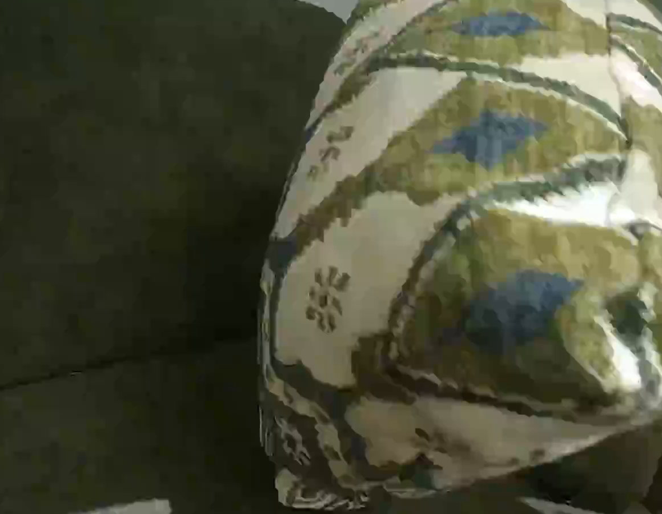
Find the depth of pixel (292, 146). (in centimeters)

I'd estimate 74.6 centimeters.

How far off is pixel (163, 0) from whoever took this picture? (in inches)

Approximately 23.9 inches.

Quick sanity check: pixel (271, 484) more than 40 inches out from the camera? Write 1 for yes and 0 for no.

0

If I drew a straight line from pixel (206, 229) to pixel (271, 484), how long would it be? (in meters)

Close to 0.307 meters.

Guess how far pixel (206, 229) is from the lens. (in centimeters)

Estimated at 64.7 centimeters.

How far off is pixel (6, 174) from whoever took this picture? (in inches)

Roughly 18.7 inches.

